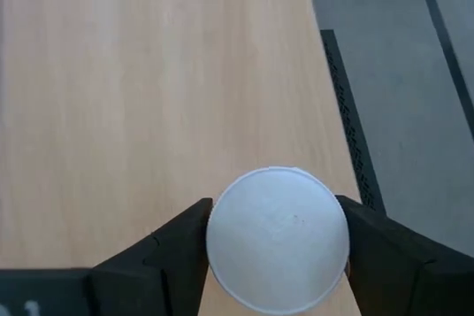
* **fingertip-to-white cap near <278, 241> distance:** 22mm
